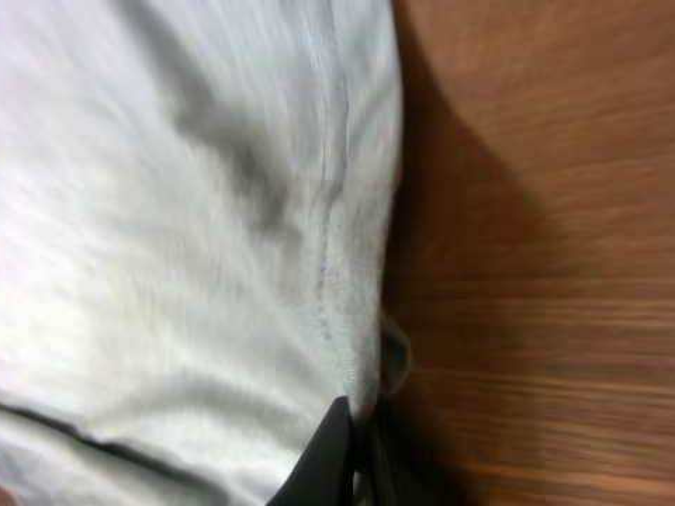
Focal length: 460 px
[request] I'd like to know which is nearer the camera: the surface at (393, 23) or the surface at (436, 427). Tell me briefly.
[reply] The surface at (393, 23), by the look of it.
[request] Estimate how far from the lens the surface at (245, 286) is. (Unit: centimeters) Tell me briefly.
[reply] That's 14.8 cm.
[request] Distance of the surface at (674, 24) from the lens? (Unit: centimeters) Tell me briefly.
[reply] Close to 8.0 cm.
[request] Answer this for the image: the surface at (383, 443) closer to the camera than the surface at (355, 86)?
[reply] Yes
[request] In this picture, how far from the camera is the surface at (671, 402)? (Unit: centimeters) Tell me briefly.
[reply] 9.8 cm.
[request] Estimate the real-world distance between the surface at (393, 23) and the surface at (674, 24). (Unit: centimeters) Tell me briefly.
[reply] I'd say 5.5 cm.
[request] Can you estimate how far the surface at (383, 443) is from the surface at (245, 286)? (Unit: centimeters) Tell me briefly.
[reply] Estimated: 8.8 cm.
